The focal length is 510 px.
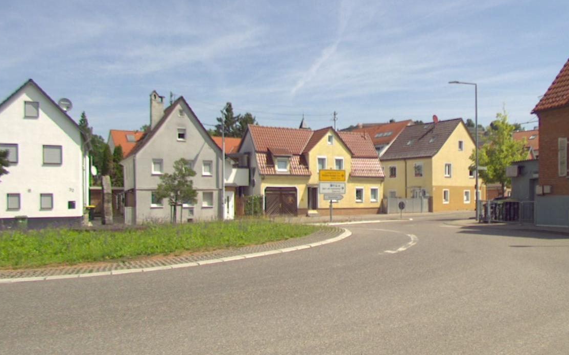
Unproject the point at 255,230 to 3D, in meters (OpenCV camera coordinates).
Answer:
(-0.79, 1.43, 14.25)

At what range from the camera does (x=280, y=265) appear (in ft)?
29.7

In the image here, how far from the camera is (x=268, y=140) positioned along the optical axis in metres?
43.3

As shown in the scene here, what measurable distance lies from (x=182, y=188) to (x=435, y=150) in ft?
81.5

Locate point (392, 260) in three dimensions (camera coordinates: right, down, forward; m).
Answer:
(2.06, 1.54, 9.51)

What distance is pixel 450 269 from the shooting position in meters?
8.25

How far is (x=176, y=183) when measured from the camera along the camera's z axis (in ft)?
106

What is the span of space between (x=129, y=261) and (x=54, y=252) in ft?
6.93

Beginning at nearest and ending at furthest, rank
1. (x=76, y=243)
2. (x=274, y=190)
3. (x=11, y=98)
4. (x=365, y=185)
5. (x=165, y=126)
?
(x=76, y=243) → (x=11, y=98) → (x=165, y=126) → (x=274, y=190) → (x=365, y=185)

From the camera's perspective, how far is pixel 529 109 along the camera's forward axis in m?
20.6

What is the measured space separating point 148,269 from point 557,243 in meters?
9.72

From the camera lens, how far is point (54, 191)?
3427cm

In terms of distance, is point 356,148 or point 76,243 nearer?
point 76,243

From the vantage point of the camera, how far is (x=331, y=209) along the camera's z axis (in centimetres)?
4391

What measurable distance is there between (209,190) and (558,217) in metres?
24.8

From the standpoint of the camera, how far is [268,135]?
43.8 m

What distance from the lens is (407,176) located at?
50.6 m

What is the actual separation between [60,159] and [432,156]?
3161cm

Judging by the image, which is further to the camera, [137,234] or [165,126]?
[165,126]

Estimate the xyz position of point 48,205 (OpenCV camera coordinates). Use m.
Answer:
(-14.76, 1.80, 34.20)

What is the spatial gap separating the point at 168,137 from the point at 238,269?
29.4 metres

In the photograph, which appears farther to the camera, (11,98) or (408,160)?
(408,160)

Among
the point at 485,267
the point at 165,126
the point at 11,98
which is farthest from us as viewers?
the point at 165,126
